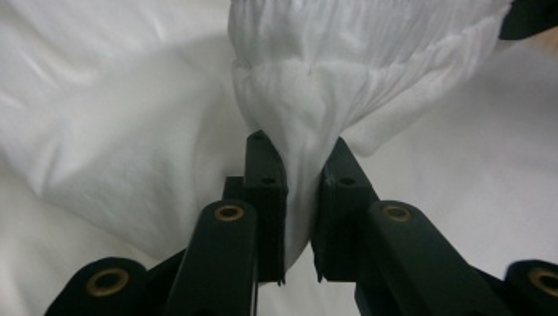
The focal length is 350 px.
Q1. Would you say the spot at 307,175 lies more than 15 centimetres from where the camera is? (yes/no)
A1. no

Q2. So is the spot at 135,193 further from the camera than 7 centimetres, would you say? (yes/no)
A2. yes

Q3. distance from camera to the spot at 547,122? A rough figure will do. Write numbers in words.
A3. twenty-five centimetres

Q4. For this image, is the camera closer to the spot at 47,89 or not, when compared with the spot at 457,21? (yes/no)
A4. no

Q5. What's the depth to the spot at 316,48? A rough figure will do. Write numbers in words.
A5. ten centimetres

